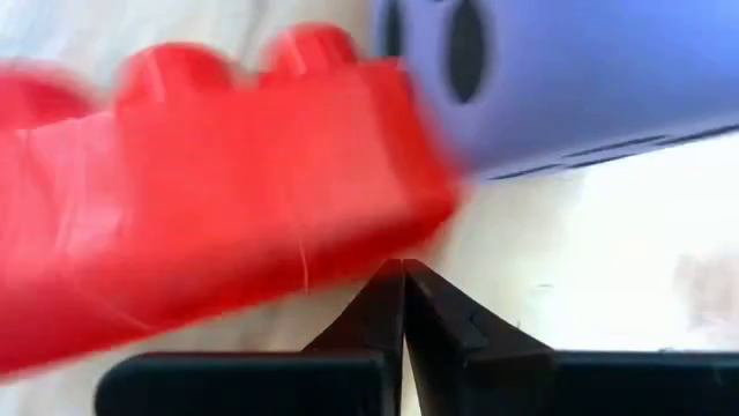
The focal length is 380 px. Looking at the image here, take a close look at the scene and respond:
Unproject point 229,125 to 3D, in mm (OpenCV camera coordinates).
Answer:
(-36, -22, 94)

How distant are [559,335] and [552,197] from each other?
47 millimetres

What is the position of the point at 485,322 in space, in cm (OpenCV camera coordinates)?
(2.1, 2.0, 6.7)

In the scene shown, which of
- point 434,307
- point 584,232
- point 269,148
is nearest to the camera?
point 434,307

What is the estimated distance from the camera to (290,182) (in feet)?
0.31

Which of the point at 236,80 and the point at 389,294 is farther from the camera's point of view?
the point at 236,80

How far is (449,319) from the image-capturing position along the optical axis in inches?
2.70

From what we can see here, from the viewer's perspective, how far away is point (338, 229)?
0.319 feet

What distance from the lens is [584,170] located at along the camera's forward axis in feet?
0.43

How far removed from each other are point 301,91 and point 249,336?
0.223 ft

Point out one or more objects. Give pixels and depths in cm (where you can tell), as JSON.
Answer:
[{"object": "purple die", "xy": [579, 80]}, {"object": "red brick", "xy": [208, 198], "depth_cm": 9.1}]

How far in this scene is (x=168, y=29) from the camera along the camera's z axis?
102 millimetres

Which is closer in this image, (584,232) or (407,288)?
(407,288)

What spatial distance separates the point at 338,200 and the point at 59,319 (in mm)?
72

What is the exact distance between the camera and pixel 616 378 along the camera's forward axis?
0.116 ft

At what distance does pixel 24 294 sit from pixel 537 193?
14.3cm

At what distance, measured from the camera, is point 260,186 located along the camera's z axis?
0.307ft

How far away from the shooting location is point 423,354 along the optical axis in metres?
0.08
